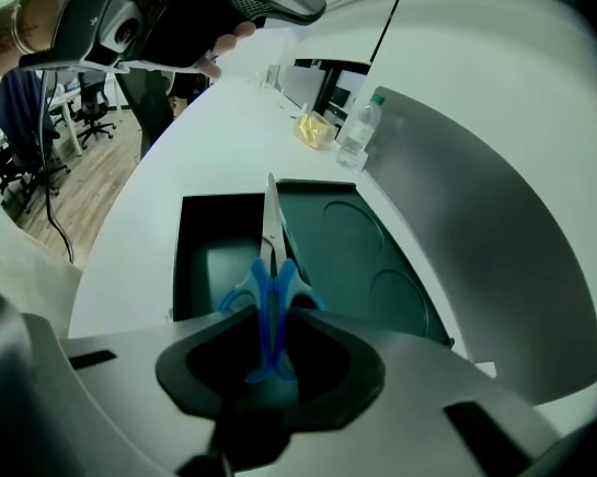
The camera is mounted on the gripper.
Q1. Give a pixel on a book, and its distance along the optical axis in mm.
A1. not in this picture

Q2. Checking: how far is the point at 357,125 from the dark-green hinged plastic container @ 213,270? (Unit: mm)
A2. 481

